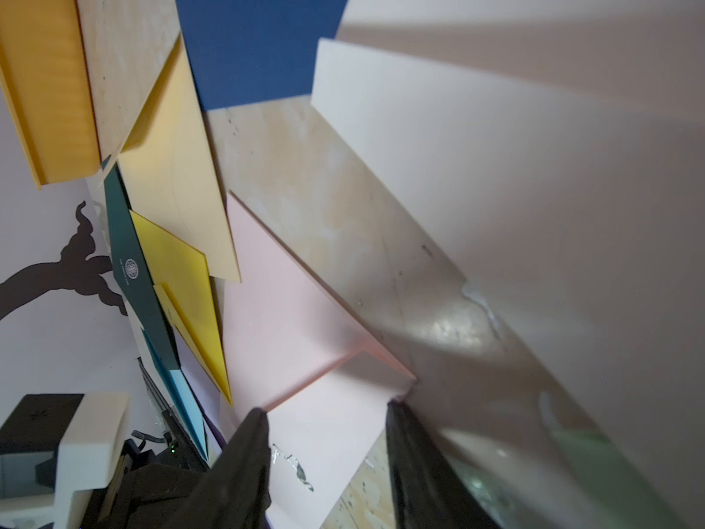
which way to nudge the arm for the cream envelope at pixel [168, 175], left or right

Left.

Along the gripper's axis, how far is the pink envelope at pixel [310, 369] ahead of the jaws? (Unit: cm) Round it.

Around 3 centimetres.

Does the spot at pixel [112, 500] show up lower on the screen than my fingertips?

Yes.

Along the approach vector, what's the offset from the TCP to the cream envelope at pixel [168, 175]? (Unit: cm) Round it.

Around 14 centimetres.

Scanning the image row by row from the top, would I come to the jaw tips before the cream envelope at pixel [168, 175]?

No.

